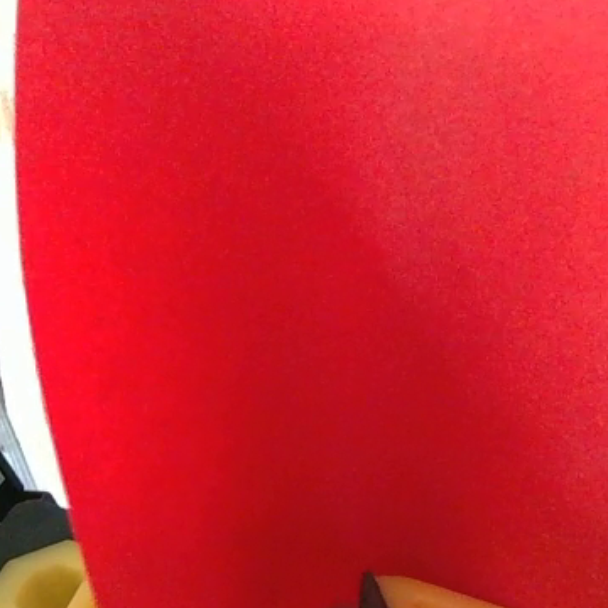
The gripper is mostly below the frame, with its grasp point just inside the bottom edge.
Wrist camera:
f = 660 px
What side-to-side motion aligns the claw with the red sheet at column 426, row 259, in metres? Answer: 0.015 m to the right.
